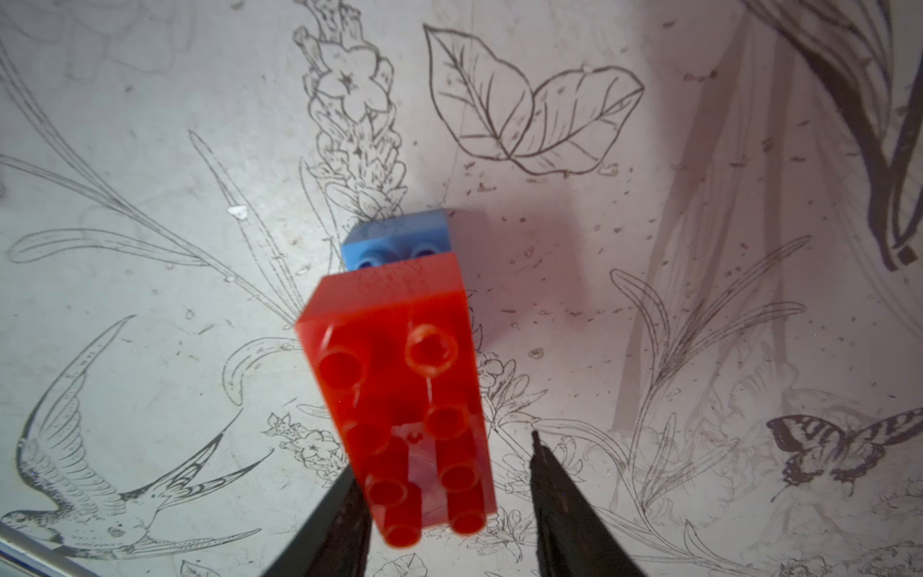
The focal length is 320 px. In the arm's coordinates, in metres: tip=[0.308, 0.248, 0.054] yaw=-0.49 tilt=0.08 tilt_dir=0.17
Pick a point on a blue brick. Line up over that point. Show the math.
Blue brick: at (400, 234)
Where the gripper would land: (455, 467)
Gap right in the image ≈ -0.015 m
Gap up in the image ≈ 0.059 m
Image right, in the arm's axes = (cos(yaw), sin(yaw)) = (cos(-0.49), sin(-0.49)) = (0.882, -0.471)
Image up, in the arm's axes = (-sin(yaw), cos(yaw)) = (0.471, 0.882)
Move = gap right × image right + gap up × image up = -0.015 × (0.882, -0.471) + 0.059 × (0.471, 0.882) = (0.015, 0.059) m
Target = tip + move = (0.308, 0.248) + (0.015, 0.059) = (0.323, 0.307) m
Distance to move = √(0.015² + 0.059²) = 0.061 m
Lined up before moving (within 0.02 m)? 0.061 ≥ 0.02, so no
